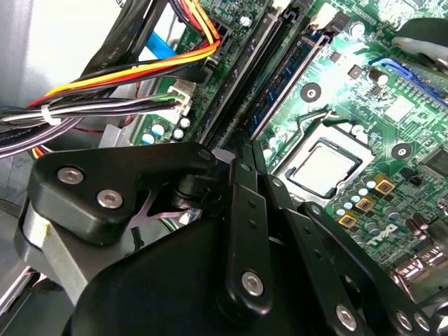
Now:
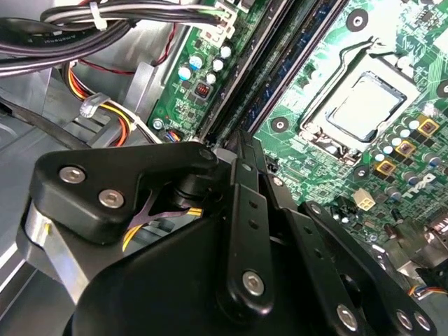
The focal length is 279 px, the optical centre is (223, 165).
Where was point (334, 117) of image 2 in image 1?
[294, 176]
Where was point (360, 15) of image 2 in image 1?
[313, 88]
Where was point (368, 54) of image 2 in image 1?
[322, 123]
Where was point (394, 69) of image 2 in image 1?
[348, 136]
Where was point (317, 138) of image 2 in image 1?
hidden
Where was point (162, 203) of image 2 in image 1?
on the gripper
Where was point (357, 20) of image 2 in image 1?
[310, 92]
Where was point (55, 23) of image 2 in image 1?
[10, 122]
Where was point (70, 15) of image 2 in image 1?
[23, 118]
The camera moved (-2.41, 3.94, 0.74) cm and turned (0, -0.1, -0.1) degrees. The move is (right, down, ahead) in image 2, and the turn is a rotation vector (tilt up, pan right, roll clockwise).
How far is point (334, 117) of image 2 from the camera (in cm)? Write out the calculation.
In image 1: (294, 176)
Lens distortion: small
With the camera's turn undone = (294, 176) rotated by (0, 0.1, 0.1) degrees = (294, 176)
Shift in y = 176 − 117 = 59 px
Pixels from centre = 176 − 165 = 11 px
Depth = (focal length × move down − pixels from centre × move ahead) / shift = (279 × 3.94 − 11 × 0.74) / 59 = (1099.26 − 8.14) / 59 = 1091.12 / 59 = 18.5 cm
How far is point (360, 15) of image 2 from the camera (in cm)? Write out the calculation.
In image 1: (313, 88)
Lens distortion: small
With the camera's turn undone = (313, 88) rotated by (0, 0.1, 0.1) degrees = (314, 88)
Shift in y = 88 − 15 = 73 px
Pixels from centre = 88 − 165 = -77 px
Depth = (focal length × move down − pixels from centre × move ahead) / shift = (279 × 3.94 − (-77) × 0.74) / 73 = (1099.26 − (-56.98)) / 73 = 1156.24 / 73 = 15.8 cm
